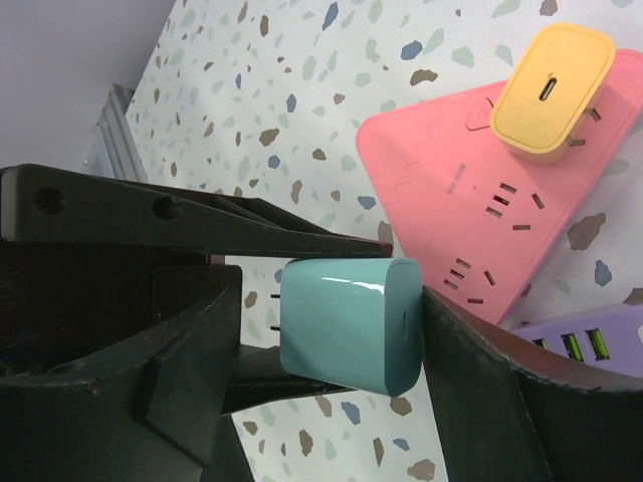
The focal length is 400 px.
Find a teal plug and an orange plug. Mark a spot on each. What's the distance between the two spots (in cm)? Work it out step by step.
Teal plug: at (347, 322), depth: about 12.3 cm
Orange plug: at (553, 90), depth: about 13.6 cm
Difference across the image: about 10.6 cm
Depth difference = 13.6 - 12.3 = 1.3 cm
Distance = sqrt(difference across the image^2 + depth difference^2) = sqrt(10.6^2 + 1.3^2) = 10.7 cm
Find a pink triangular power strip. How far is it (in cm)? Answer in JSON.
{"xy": [482, 191], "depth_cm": 18.7}
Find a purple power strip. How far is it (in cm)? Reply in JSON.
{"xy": [593, 340], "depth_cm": 16.2}
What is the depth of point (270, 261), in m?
0.343
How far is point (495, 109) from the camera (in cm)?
14.6
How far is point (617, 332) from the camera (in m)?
0.156
